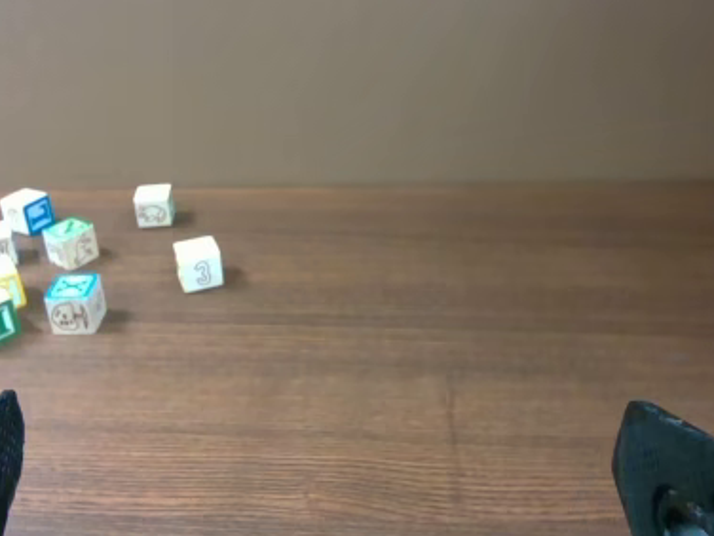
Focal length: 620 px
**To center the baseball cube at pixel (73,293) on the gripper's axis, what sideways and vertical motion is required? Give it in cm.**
Aligning the claw with the baseball cube at pixel (73,293) in the gripper frame takes 16.6 cm left and 15.4 cm down.

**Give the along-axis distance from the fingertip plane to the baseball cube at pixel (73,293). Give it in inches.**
10.9 in more.

